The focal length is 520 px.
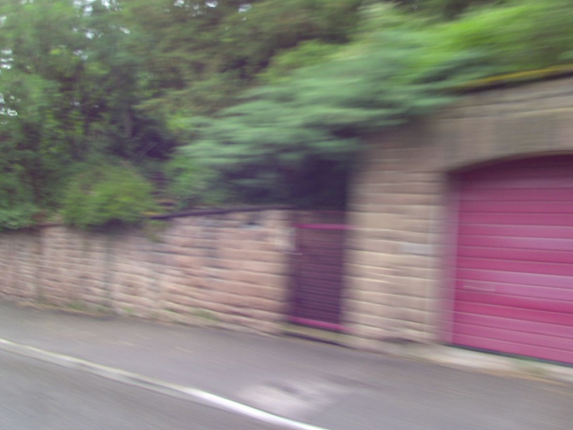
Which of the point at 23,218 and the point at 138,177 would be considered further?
the point at 23,218

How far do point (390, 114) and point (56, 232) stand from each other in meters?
8.11

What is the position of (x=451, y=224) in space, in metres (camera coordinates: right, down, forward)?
(2.01, 0.12, 6.87)

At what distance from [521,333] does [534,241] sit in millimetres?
1036

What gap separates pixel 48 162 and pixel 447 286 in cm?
1035

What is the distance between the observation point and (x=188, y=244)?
8715 mm

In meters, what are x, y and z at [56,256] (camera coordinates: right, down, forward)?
(-5.12, 0.88, 11.10)

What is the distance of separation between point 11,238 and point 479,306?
10841mm

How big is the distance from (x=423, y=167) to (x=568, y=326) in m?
2.29

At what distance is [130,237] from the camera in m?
9.59

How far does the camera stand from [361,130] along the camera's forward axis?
23.0 feet

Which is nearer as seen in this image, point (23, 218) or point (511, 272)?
point (511, 272)

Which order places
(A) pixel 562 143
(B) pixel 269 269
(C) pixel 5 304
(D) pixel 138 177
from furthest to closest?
(C) pixel 5 304 → (D) pixel 138 177 → (B) pixel 269 269 → (A) pixel 562 143

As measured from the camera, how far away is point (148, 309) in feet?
30.5

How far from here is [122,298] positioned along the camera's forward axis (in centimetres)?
964

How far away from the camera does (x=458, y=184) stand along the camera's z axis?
6.84 m

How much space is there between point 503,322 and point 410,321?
1.03 meters

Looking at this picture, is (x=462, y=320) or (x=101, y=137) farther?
(x=101, y=137)

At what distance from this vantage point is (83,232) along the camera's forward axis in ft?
34.6

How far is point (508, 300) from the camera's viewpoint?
21.3 feet

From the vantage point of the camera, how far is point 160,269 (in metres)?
9.07

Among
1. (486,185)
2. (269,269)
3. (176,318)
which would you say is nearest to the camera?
(486,185)

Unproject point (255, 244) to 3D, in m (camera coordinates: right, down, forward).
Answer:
(-0.48, 0.42, 7.81)
